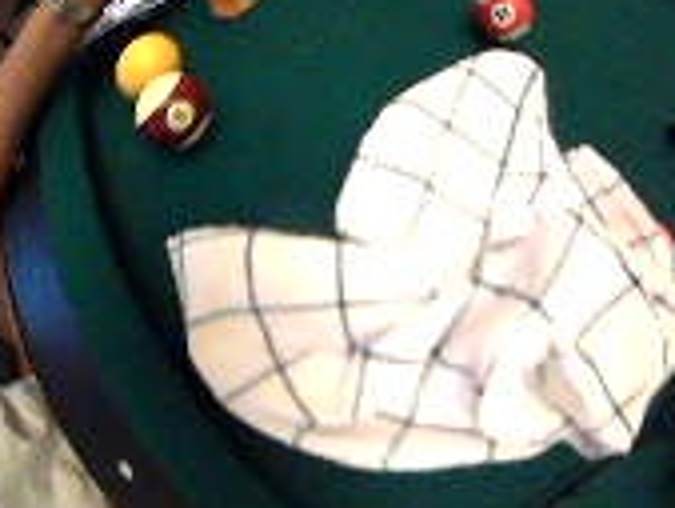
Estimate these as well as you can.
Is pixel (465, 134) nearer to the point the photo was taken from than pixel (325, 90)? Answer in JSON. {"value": true}
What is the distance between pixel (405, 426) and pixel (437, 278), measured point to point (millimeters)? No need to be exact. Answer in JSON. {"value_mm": 100}
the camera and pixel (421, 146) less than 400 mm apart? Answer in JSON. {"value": true}
